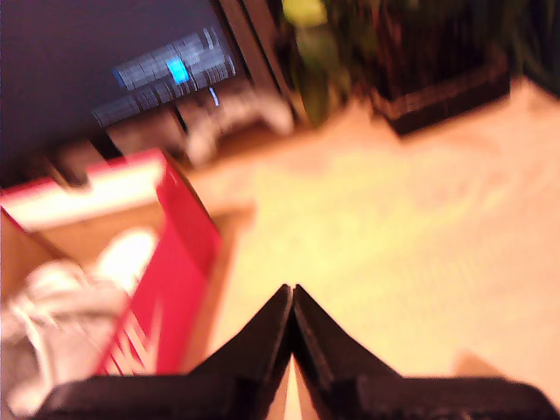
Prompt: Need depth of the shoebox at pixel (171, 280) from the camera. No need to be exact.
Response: 32 cm

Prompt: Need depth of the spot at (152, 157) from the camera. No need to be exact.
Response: 36 cm

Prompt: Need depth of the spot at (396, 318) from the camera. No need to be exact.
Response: 27 cm

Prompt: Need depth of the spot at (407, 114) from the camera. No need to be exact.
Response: 40 cm

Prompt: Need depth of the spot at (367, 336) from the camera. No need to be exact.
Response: 27 cm

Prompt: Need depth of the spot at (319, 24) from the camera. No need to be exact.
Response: 37 cm

